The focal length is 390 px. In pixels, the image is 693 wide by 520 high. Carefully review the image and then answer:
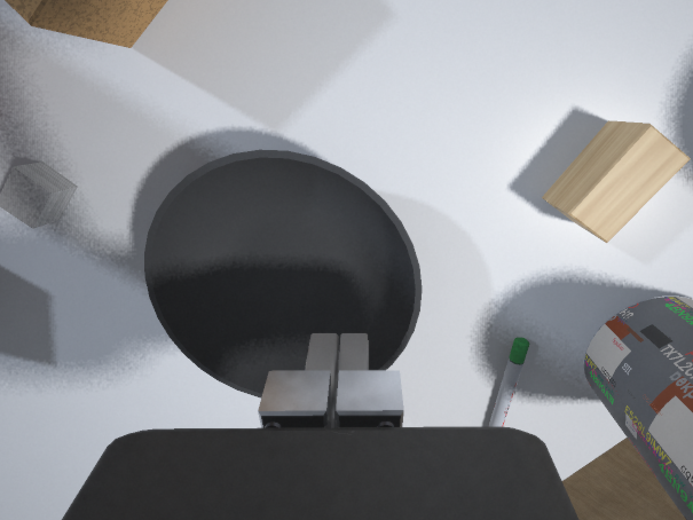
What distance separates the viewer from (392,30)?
16.6 cm

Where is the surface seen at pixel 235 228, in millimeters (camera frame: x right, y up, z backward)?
(-55, 16, -200)

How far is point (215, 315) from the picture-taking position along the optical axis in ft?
0.688

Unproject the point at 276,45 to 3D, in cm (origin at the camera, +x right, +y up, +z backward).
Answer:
(-3.0, 9.3, -17.3)

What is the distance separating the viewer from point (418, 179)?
18.7cm

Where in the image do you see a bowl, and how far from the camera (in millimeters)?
[278, 266], 208 millimeters

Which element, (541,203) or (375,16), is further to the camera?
(541,203)

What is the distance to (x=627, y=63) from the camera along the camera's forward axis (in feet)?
0.524

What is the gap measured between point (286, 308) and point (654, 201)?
0.637ft

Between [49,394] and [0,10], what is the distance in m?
0.216

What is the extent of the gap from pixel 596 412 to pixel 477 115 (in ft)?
0.636

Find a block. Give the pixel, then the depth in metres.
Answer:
[615,176], 0.147 metres

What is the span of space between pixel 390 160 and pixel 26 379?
0.267 metres

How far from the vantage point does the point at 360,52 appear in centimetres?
17.0

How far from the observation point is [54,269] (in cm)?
22.7

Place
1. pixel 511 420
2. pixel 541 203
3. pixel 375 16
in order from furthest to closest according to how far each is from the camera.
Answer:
pixel 511 420
pixel 541 203
pixel 375 16

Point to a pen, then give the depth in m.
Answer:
[509, 381], 0.215 m

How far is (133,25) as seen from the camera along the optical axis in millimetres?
168

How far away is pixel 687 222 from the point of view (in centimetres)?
18.0
